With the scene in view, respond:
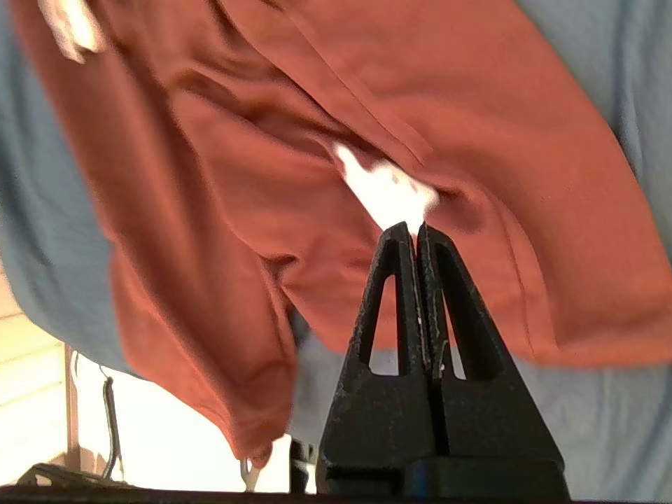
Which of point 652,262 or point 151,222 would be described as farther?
point 151,222

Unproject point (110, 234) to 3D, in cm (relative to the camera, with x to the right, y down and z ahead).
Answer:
(-18.1, -1.4, 37.9)

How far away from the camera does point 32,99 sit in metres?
0.472

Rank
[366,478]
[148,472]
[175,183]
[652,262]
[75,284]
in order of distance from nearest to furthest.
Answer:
1. [366,478]
2. [652,262]
3. [175,183]
4. [75,284]
5. [148,472]

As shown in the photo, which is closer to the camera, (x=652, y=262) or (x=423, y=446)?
(x=423, y=446)

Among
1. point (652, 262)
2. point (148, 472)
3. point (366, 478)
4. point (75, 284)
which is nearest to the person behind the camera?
point (366, 478)

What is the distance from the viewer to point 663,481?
0.857 ft

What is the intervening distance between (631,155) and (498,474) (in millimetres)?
253

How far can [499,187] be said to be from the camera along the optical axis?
274 mm

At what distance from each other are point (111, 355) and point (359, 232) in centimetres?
33.9

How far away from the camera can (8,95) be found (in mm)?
484

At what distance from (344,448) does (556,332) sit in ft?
0.755

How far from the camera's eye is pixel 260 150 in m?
0.332

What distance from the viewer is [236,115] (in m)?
0.341

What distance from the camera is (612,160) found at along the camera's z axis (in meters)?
0.246

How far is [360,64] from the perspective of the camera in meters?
0.309

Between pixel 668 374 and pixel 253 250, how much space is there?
290 mm

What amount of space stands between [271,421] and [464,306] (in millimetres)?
297

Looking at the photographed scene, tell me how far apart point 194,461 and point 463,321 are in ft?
4.294

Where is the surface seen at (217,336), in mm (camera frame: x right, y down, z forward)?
(-94, 67, 364)

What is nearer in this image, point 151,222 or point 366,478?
point 366,478

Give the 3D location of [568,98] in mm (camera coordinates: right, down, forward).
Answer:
(137, -91, 256)

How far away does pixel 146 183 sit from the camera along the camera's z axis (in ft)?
1.264
